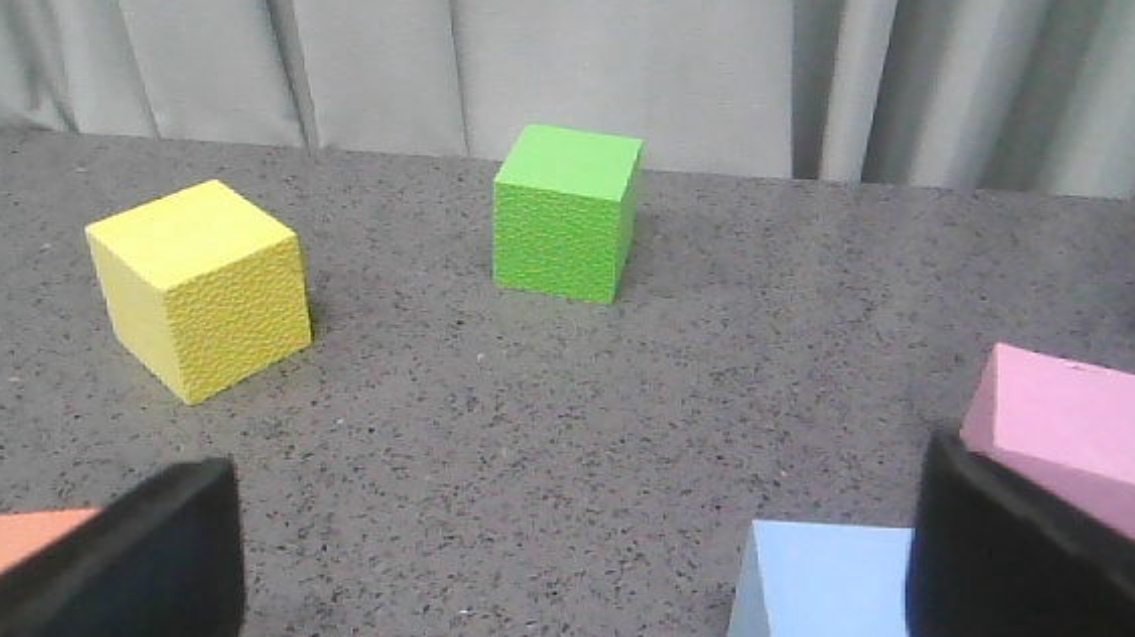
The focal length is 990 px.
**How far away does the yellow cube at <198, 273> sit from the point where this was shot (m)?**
Approx. 0.387 metres.

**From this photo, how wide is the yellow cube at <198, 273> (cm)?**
Approx. 8.8 centimetres.

